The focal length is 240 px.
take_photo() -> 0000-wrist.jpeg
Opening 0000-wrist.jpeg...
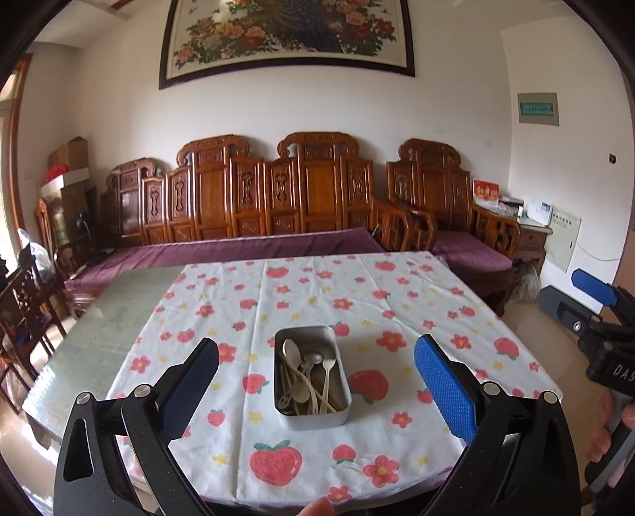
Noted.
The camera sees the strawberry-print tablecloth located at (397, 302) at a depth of 66.2 cm.
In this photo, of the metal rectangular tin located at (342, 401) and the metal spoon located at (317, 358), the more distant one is the metal spoon.
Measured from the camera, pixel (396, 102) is 132.6 cm away.
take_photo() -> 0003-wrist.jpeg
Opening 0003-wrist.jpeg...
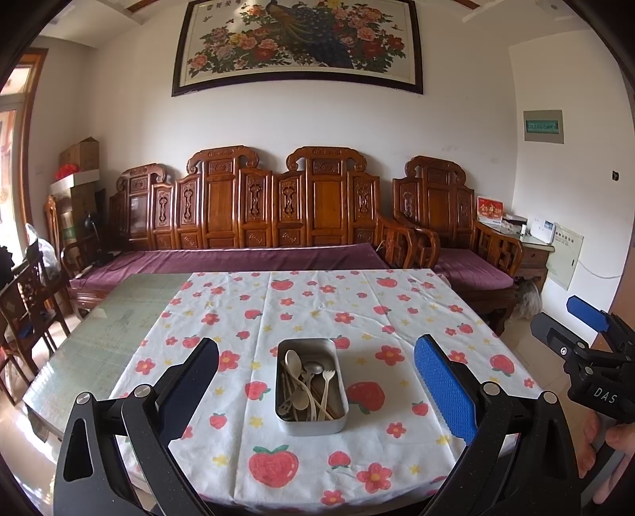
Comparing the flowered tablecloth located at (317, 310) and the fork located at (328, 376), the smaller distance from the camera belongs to the fork.
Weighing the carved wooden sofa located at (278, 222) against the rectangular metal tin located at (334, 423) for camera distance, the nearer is the rectangular metal tin.
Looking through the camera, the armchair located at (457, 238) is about 159.5 cm away.
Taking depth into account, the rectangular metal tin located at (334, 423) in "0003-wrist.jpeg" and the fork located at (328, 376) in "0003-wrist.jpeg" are 12.6 cm apart.
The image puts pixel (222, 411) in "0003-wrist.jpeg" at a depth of 38.3 cm.
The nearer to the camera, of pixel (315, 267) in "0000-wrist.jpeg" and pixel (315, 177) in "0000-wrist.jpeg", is pixel (315, 267) in "0000-wrist.jpeg".
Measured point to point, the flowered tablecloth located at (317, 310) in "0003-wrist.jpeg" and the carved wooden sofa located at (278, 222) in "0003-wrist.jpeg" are 94.9 cm apart.
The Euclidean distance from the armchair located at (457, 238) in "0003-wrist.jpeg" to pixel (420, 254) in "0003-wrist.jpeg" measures 65.7 cm.
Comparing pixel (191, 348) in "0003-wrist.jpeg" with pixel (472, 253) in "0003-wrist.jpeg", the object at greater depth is pixel (472, 253) in "0003-wrist.jpeg".
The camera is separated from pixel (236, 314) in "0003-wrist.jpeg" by 67.7 cm.
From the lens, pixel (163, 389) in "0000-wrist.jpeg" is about 6.7 cm away.
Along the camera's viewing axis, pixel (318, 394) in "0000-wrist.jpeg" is 39.2 cm out.
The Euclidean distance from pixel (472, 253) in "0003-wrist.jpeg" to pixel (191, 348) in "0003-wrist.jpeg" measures 174.9 cm.
